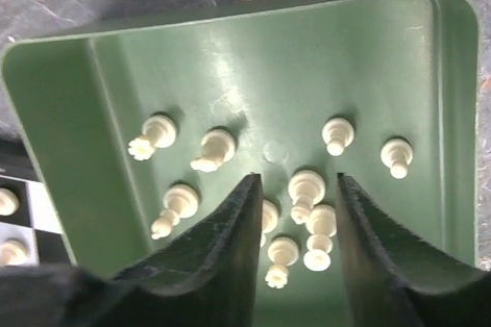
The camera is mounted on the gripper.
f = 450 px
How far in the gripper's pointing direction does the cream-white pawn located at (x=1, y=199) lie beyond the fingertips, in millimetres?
The cream-white pawn located at (x=1, y=199): 49 mm.
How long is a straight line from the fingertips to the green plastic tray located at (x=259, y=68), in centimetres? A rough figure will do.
9 cm away.
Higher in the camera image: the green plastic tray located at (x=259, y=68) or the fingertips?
In the camera image, the green plastic tray located at (x=259, y=68) appears higher than the fingertips.
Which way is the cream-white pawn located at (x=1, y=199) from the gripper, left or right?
Should be left.
